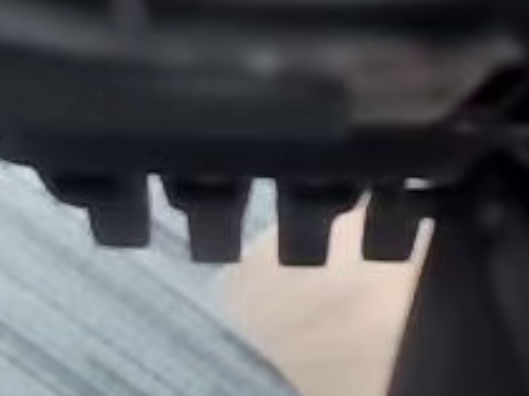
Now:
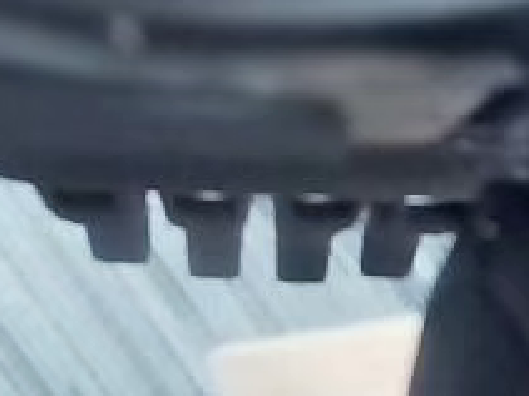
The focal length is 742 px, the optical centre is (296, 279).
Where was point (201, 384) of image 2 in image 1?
[224, 321]
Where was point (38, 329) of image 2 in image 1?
[35, 312]
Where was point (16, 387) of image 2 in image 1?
[32, 374]
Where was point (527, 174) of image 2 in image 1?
on the gripper
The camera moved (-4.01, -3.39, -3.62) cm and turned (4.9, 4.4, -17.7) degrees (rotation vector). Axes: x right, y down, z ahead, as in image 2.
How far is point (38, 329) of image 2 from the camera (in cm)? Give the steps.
In image 1: (35, 312)
Lens distortion: small
Without the rotation = (35, 312) rotated by (-4.9, -4.4, 17.7) degrees = (-38, 284)
Parallax in x = -38 - 38 = -76 px
Pixels from centre = -38 - 296 = -334 px
Depth = (focal length · move right - pixels from centre · move ahead) / parallax = (742 · (-4.01) - (-334) · (-3.62)) / (-76) = (-2975.42 - 1209.08) / (-76) = -4184.5 / (-76) = 55.1 cm
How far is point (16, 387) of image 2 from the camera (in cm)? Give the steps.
In image 1: (32, 374)
Lens distortion: small
Without the rotation = (32, 374) rotated by (-4.9, -4.4, 17.7) degrees = (-64, 344)
Parallax in x = -64 - 16 = -80 px
Pixels from centre = -64 - 296 = -360 px
Depth = (focal length · move right - pixels from centre · move ahead) / parallax = (742 · (-4.01) - (-360) · (-3.62)) / (-80) = (-2975.42 - 1303.2) / (-80) = -4278.62 / (-80) = 53.5 cm
